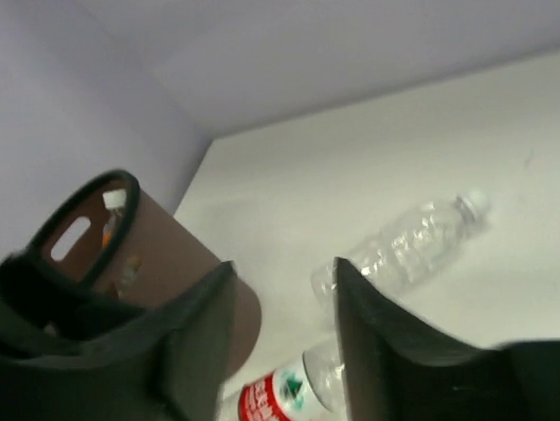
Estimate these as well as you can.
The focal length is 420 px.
The front-to-back separation from the spot at (231, 370) back to the spot at (315, 208) is 106 mm.
The camera sees the spot at (48, 69) at a depth of 732 mm.
Relative to the camera, the spot at (466, 253) sits at a depth of 443 mm.
From the lens, the spot at (365, 282) is about 119 mm away.
